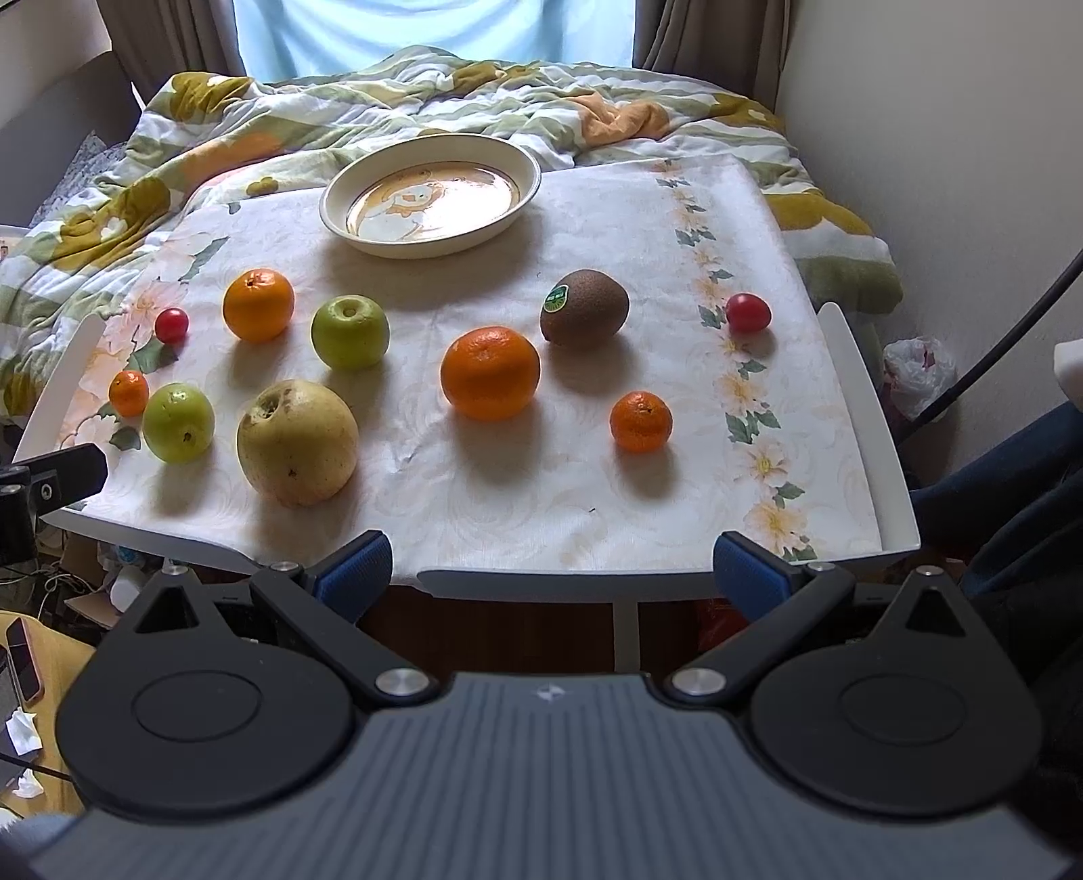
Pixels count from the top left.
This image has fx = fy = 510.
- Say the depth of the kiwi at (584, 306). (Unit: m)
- I'd estimate 0.298 meters.
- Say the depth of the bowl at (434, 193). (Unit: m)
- I'd estimate 0.417 meters.
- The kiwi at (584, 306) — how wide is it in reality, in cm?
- Roughly 4.7 centimeters.
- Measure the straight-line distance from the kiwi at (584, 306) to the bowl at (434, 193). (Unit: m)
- approx 0.220 meters
